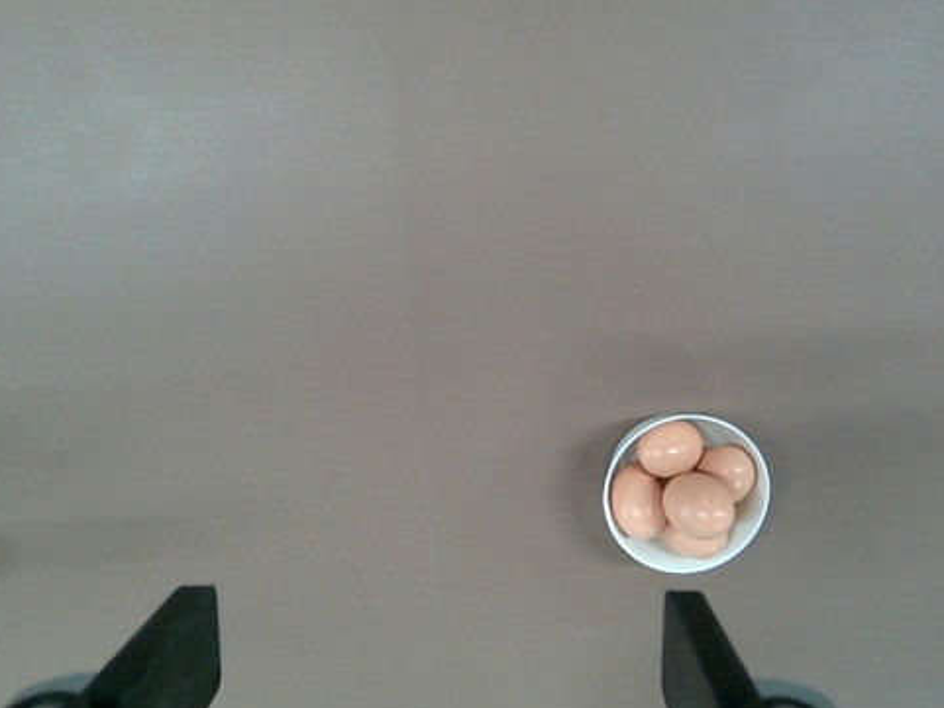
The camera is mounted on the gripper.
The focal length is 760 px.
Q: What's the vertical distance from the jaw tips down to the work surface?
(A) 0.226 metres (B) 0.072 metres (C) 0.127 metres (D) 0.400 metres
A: D
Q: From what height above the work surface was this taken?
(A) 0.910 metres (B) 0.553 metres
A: B
